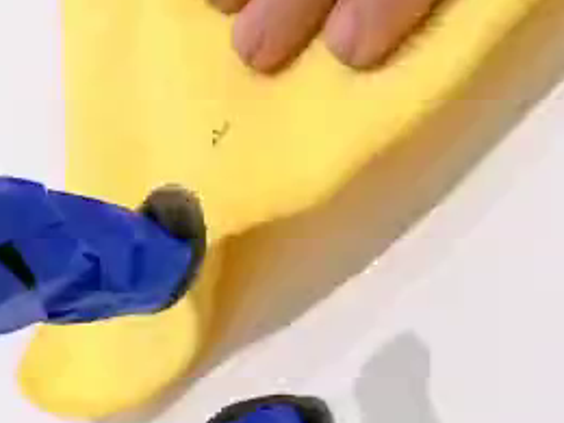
Euclidean the surface at x=311, y=105–the surface at x=204, y=311 - 0.052 meters
Euclidean the surface at x=434, y=241–the surface at x=495, y=250 - 0.014 meters
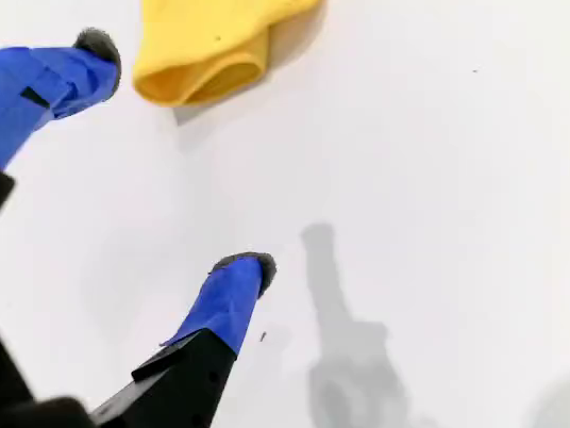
Euclidean the surface at x=493, y=219–the surface at x=371, y=197 - 0.056 meters
Euclidean the surface at x=331, y=158–the surface at x=312, y=252 - 0.051 meters
